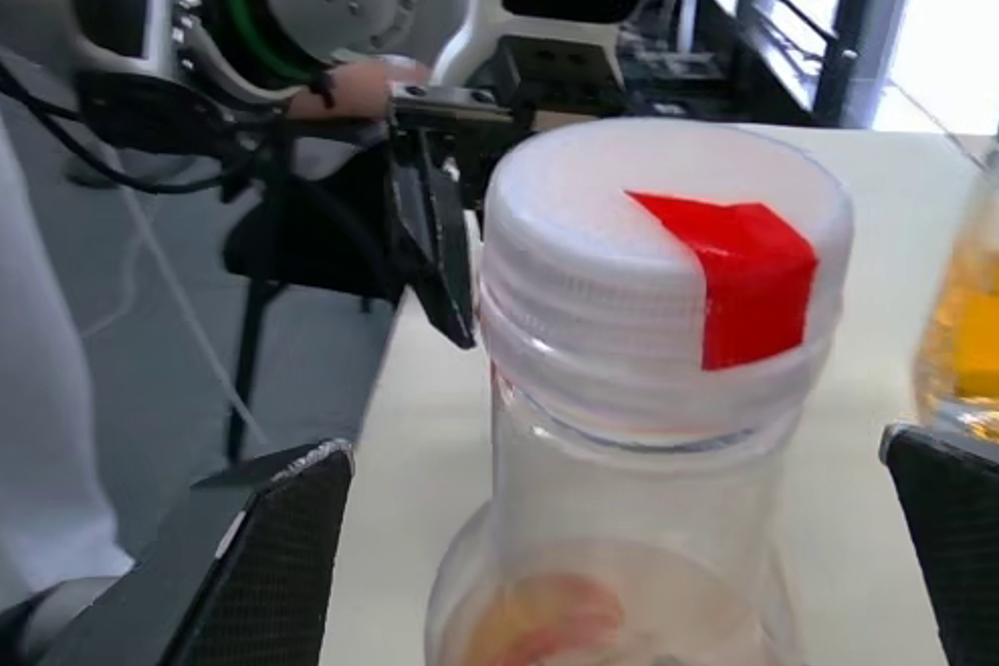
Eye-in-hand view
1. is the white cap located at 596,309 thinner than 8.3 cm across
Yes
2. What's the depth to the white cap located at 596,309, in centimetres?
7.0 cm
